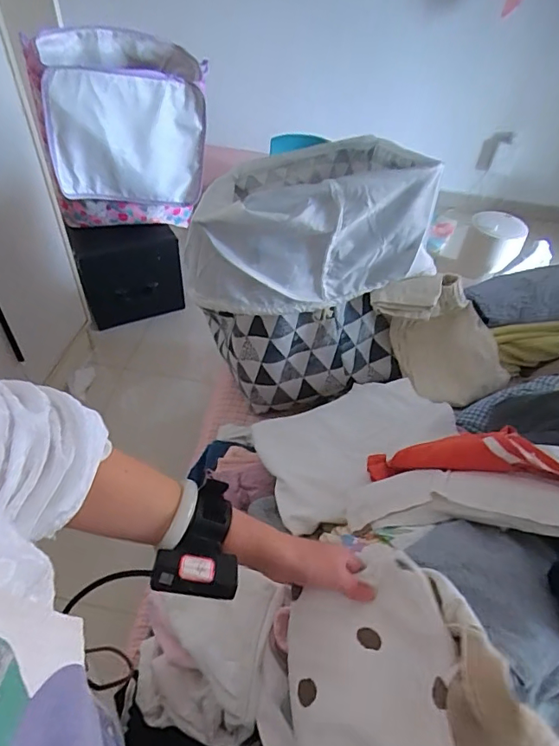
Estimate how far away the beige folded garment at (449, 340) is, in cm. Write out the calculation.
Edge pixels: (411, 277), (467, 405)
Actual span ≈ 26.2 cm
Apparent span = √((467 − 411)² + (405 − 277)²) = 140 px
Focal length ≈ 490 px
Depth = focal length × actual span / apparent span = 490 × 26.2 / 140 = 91.7 cm
